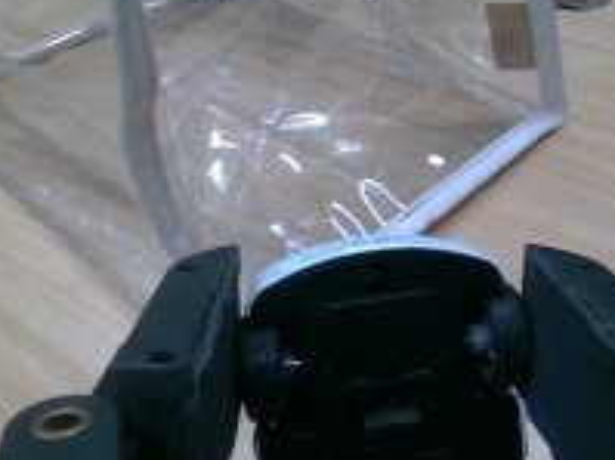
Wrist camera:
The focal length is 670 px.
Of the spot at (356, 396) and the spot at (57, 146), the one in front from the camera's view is the spot at (356, 396).
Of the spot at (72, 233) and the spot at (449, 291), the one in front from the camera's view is the spot at (449, 291).
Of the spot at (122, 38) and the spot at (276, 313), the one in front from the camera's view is the spot at (276, 313).
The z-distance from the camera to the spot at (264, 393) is 88 mm.
